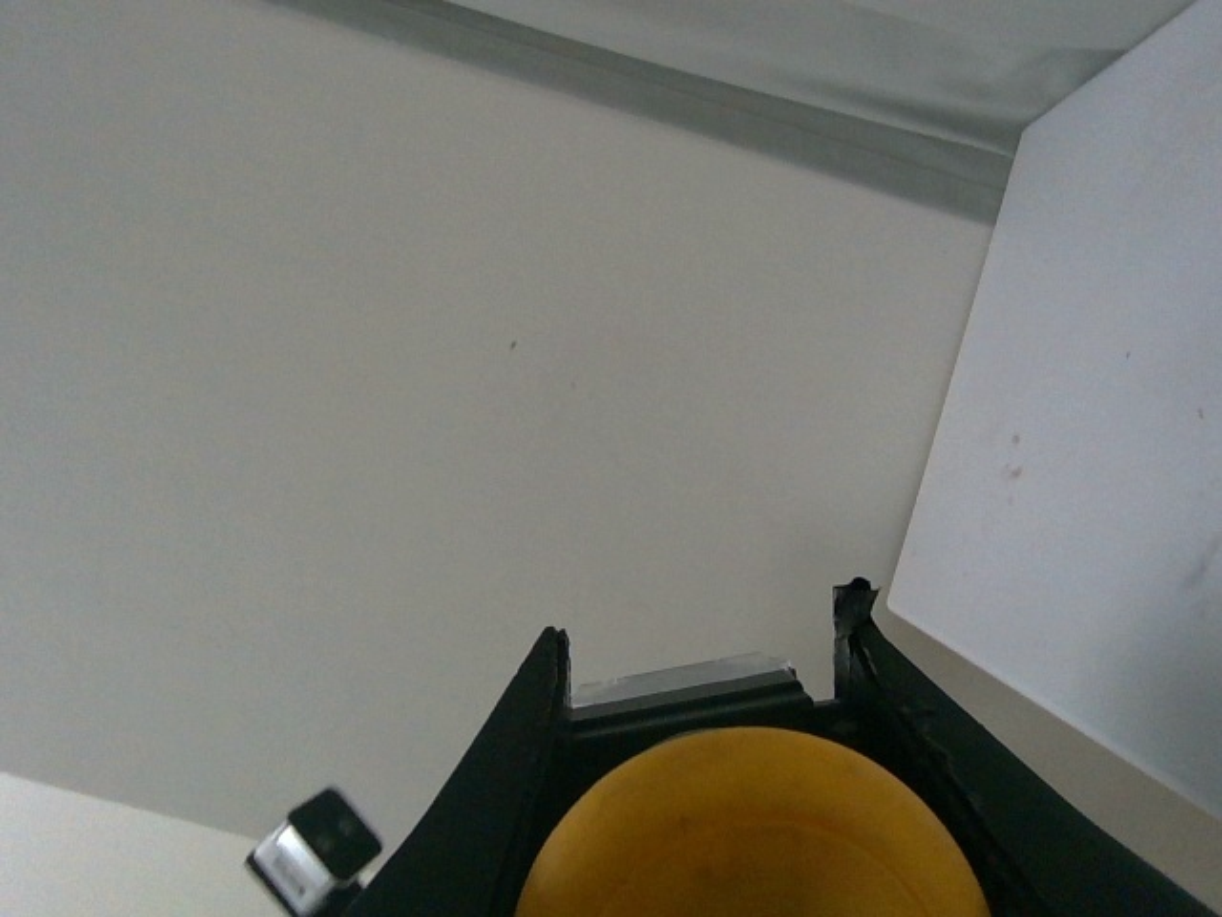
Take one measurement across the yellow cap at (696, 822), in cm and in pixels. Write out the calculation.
Real size: about 3.3 cm
Endpoints: (560, 822), (940, 822)
Size in pixels = 940 - 560 = 380 px
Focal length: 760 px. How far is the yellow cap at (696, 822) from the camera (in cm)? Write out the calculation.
Distance = focal length * real size / size in pixels = 760 * 3.3 / 380 = 6.6 cm
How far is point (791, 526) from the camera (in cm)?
71.3
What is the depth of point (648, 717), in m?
0.089
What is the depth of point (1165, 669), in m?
0.389
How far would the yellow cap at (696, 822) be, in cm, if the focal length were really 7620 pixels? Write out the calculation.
Distance = focal length * real size / size in pixels = 7620 * 3.3 / 380 = 66.2 cm
